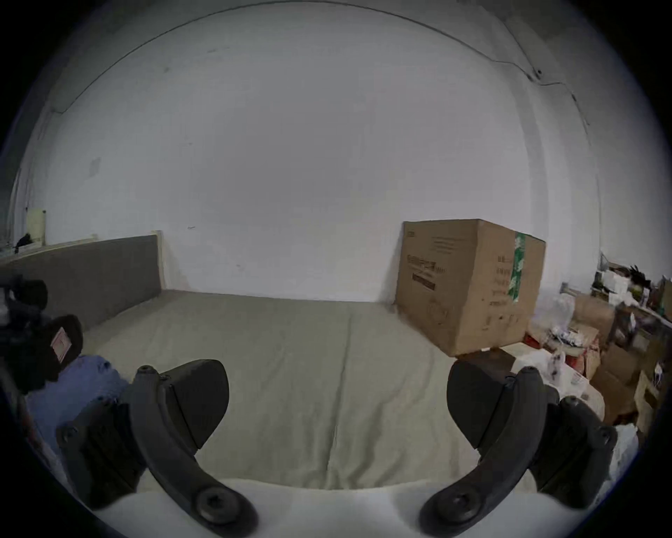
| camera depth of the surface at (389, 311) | 101.4 cm |
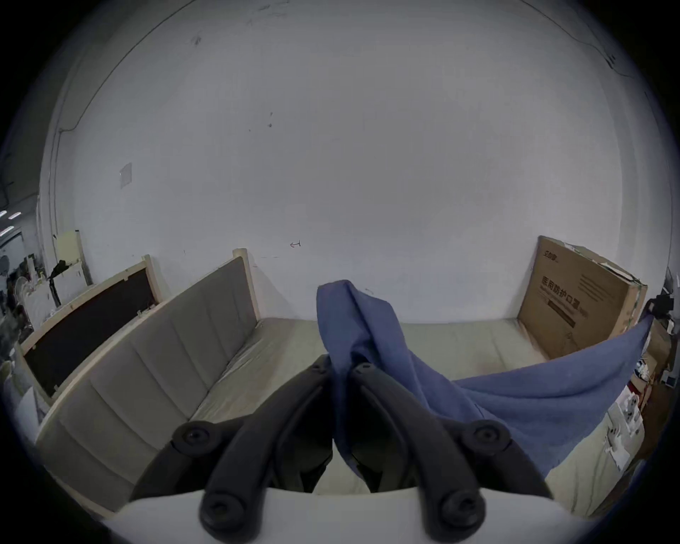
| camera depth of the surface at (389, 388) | 7.2 cm |
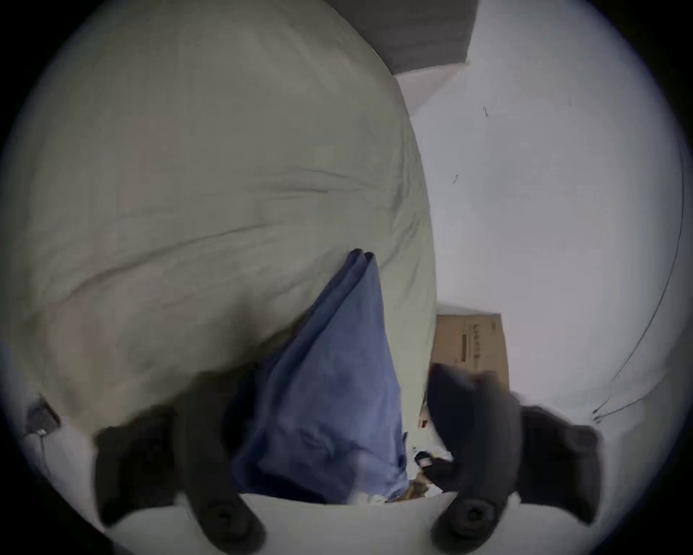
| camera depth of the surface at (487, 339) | 107.3 cm |
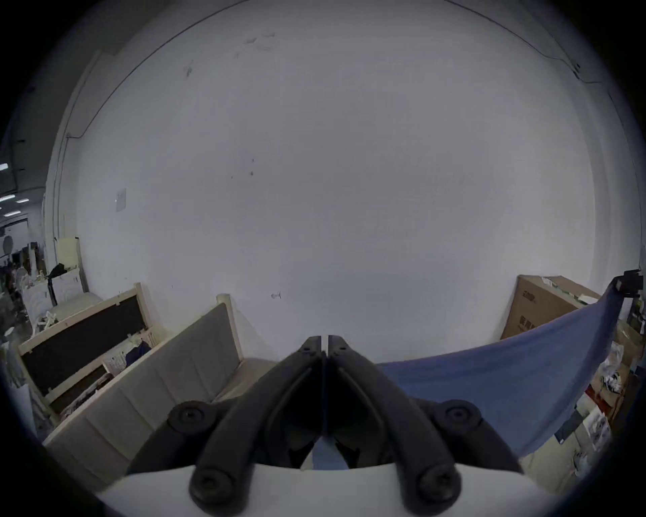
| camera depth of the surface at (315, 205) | 73.3 cm |
